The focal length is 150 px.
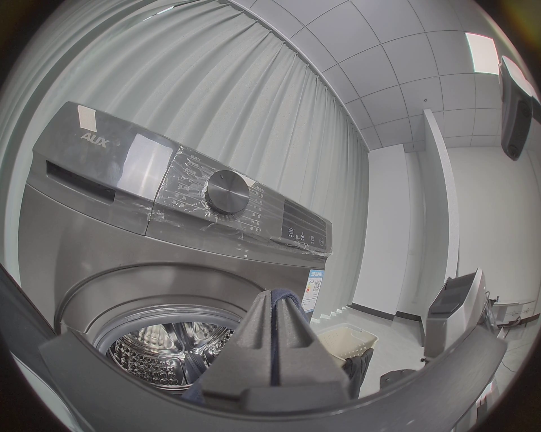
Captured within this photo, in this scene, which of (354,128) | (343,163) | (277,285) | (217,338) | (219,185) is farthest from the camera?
(354,128)

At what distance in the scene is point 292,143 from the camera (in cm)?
108.3

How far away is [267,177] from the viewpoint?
36.83 inches

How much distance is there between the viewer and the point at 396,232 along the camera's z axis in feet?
5.79

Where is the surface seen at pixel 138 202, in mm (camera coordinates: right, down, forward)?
(-143, -15, 124)

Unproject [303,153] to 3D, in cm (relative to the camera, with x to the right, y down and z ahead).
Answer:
(27.2, -52.2, 115.0)

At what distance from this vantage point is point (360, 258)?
2.03m

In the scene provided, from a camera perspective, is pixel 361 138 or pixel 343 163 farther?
pixel 361 138

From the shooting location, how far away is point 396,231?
69.72 inches

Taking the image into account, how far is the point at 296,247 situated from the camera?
26.6 cm

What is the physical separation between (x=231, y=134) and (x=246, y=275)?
83.2 cm

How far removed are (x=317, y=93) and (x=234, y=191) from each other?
1.95 meters

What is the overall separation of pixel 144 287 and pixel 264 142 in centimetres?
99.5

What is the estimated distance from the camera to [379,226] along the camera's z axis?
199.3cm

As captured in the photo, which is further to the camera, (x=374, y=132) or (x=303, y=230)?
(x=374, y=132)

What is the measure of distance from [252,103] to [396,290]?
273.4cm

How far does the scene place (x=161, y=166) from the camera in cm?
14.2

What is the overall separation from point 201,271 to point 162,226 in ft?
0.26

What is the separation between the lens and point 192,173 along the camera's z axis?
167 mm

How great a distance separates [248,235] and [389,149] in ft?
10.51

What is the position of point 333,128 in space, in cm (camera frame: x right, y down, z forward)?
(76.6, -107.1, 152.8)

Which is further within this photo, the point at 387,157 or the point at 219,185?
the point at 387,157

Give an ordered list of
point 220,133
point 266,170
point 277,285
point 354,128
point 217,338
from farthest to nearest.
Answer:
point 354,128 → point 266,170 → point 220,133 → point 217,338 → point 277,285
